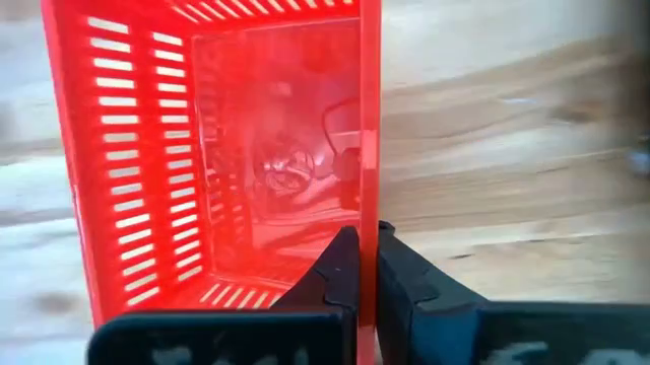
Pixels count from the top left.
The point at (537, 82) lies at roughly 173 mm from the camera.
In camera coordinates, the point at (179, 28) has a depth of 172 mm.
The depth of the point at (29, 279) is 252 mm.
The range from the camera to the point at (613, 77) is 167 mm.
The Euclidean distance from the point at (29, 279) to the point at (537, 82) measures 375 mm.
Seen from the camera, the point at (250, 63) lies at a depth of 179 mm.
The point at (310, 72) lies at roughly 175 mm from the camera.
